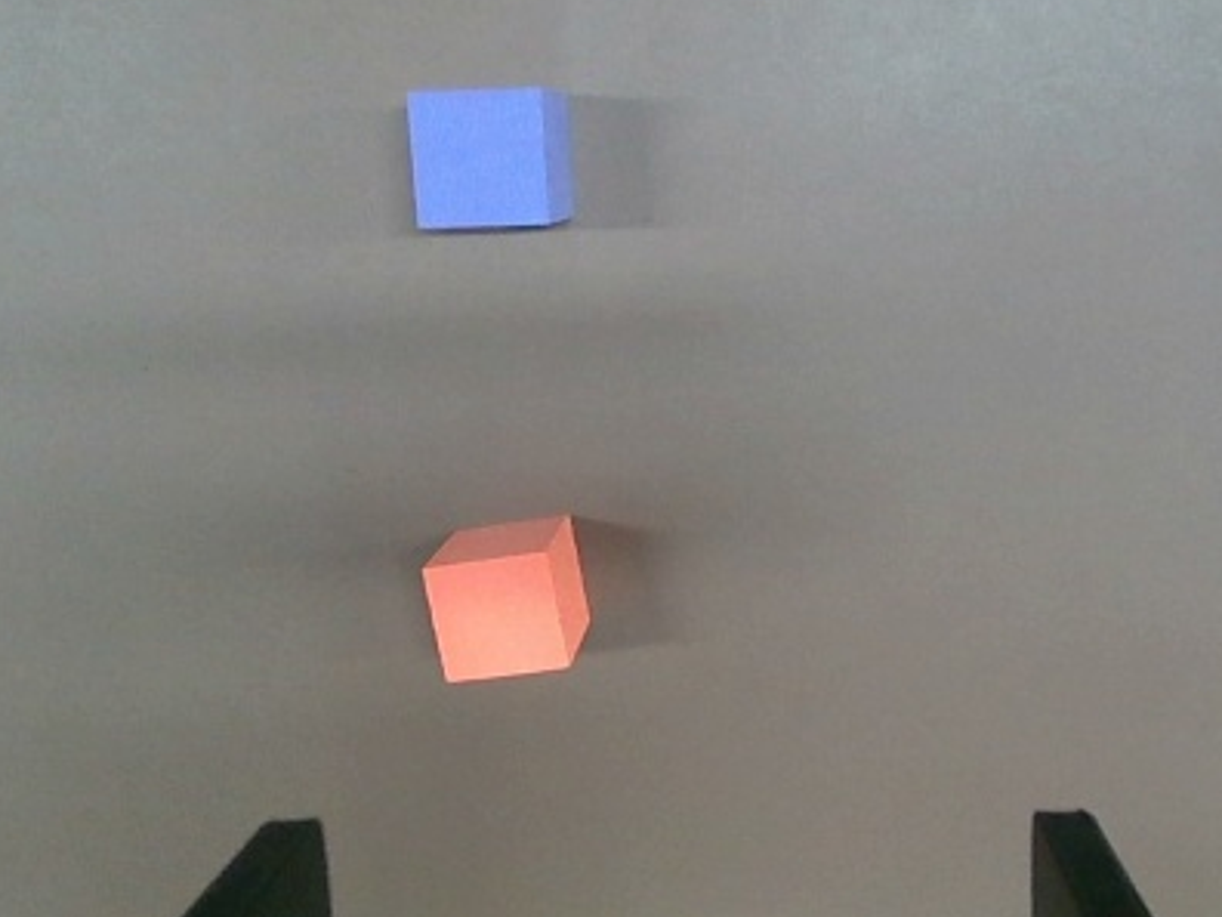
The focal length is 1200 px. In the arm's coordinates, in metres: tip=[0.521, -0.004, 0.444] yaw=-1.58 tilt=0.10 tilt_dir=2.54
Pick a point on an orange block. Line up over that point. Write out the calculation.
Orange block: pixel (507, 597)
Spot straight below the gripper: (779, 342)
Offset right in the picture ~ -0.130 m
Offset up in the picture ~ -0.113 m
Picture right, in the arm's axes = (cos(yaw), sin(yaw)) = (cos(-1.58), sin(-1.58)) = (-0.009, -1.000)
Picture up, in the arm's axes = (-sin(yaw), cos(yaw)) = (1.000, -0.009)
Move = offset right * picture right + offset up * picture up = -0.130 * (-0.009, -1.000) + (-0.113) * (1.000, -0.009) = (-0.112, 0.131) m
Target = tip + move = (0.521, -0.004) + (-0.112, 0.131) = (0.409, 0.127) m
Distance to move = sqrt((-0.112)**2 + 0.131**2) = 0.172 m
Lined up already (within 0.02 m)? 0.172 >= 0.02, so no
